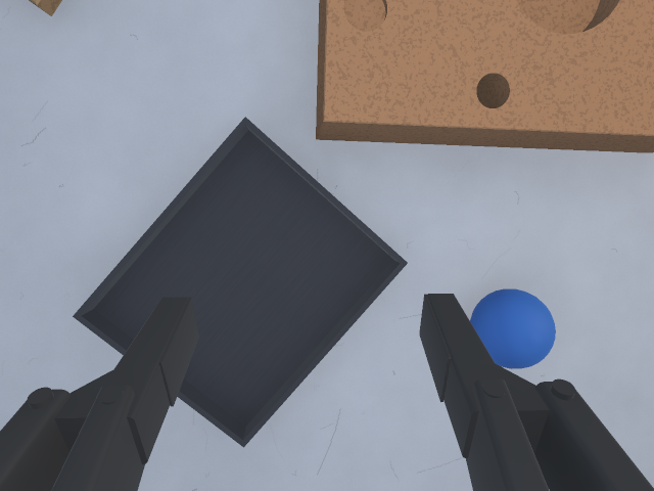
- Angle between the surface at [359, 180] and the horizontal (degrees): 0 degrees
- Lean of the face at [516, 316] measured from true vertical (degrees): 52 degrees
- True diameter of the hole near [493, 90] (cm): 1.5 cm
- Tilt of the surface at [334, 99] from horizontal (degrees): 0 degrees
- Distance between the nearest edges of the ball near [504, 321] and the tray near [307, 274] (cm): 4.6 cm
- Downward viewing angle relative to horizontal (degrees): 82 degrees
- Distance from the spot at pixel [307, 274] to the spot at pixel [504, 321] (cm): 10.6 cm
